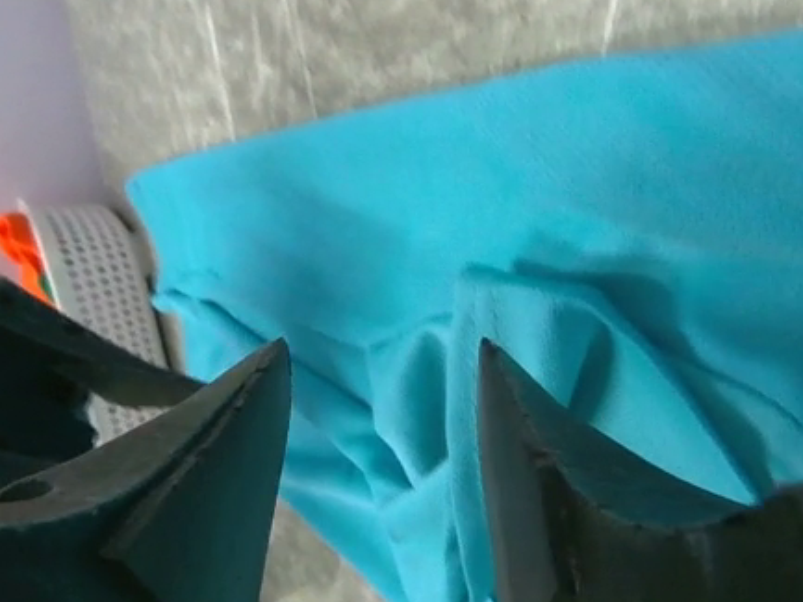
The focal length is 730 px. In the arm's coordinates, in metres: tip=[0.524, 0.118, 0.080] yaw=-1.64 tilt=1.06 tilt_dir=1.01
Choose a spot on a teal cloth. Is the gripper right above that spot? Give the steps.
Teal cloth: at (720, 243)
Where the gripper would land: (543, 303)
Offset right in the picture ≈ 0.034 m
Offset up in the picture ≈ 0.025 m
Picture right, in the arm's axes = (cos(yaw), sin(yaw)) = (cos(-1.64), sin(-1.64)) = (-0.069, -0.998)
Picture up, in the arm's axes = (-sin(yaw), cos(yaw)) = (0.998, -0.069)
Move = offset right × picture right + offset up × picture up = 0.034 × (-0.069, -0.998) + 0.025 × (0.998, -0.069) = (0.023, -0.036) m
Goal = tip + move = (0.524, 0.118) + (0.023, -0.036) = (0.547, 0.082) m
Distance to move = √(0.023² + (-0.036)²) = 0.043 m
Lined up (within 0.02 m)? 0.043 ≥ 0.02, so no
